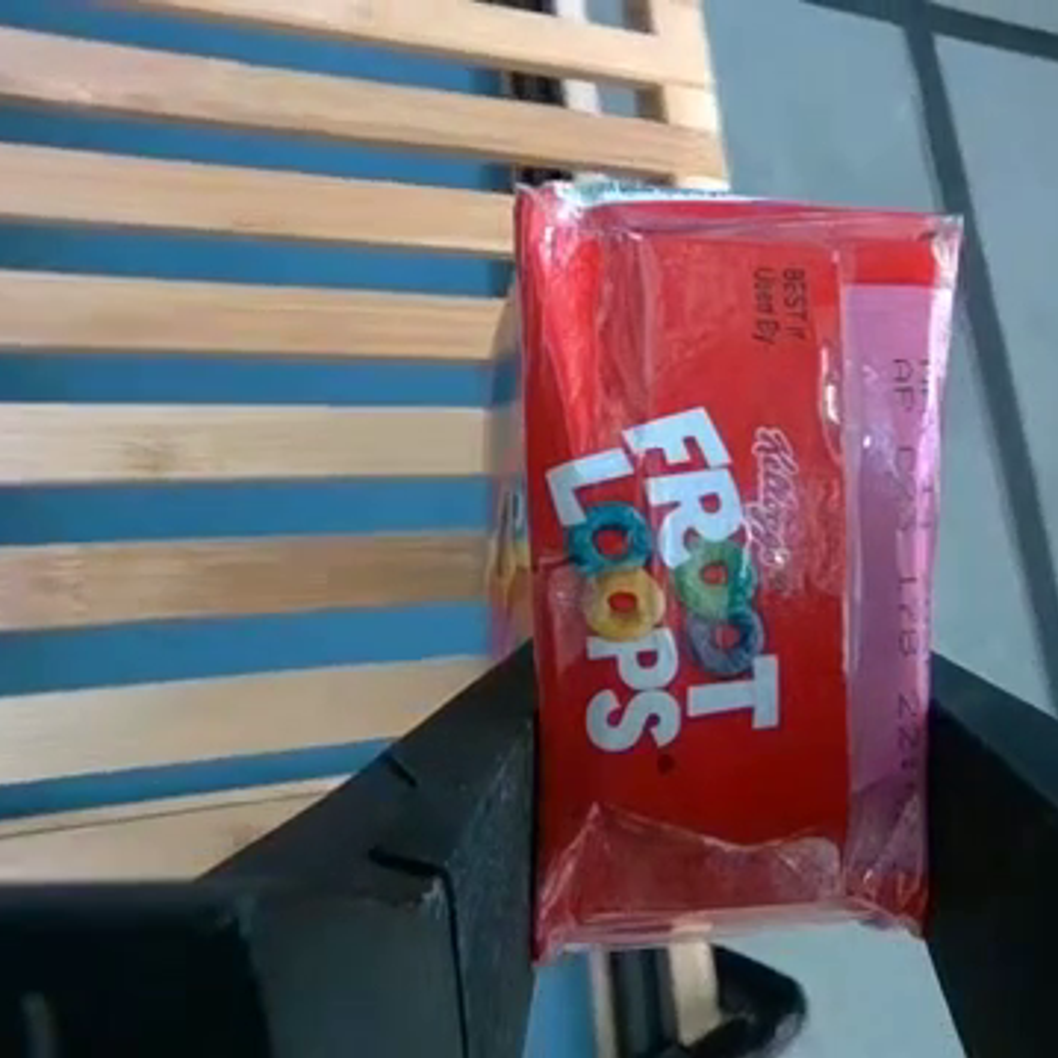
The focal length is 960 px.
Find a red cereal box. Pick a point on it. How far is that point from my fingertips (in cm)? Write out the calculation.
Where the fingertips would meet: at (742, 680), depth ~ 10.9 cm
Red cereal box: at (720, 481), depth ~ 8.5 cm
Ahead = object depth - fingertip depth = 8.5 - 10.9 = -2.4 cm
Right of the fingertips ~ -0.4 cm
Down from the fingertips ~ -2.2 cm
Total distance = sqrt(ahead**2 + right**2 + down**2) = sqrt((-2.4)**2 + (-0.4)**2 + (-2.2)**2) = 3.3 cm
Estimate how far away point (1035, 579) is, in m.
1.599
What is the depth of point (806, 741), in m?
0.084
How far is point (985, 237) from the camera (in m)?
1.757
